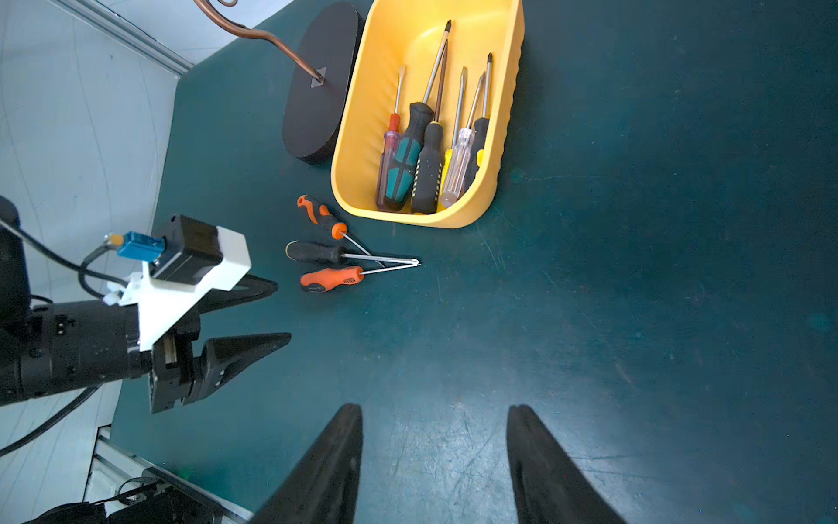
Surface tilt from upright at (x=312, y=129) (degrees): 88 degrees
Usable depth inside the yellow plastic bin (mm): 62 millimetres
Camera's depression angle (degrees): 61 degrees
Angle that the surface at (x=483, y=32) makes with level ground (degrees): 2 degrees
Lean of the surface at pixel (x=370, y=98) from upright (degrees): 14 degrees
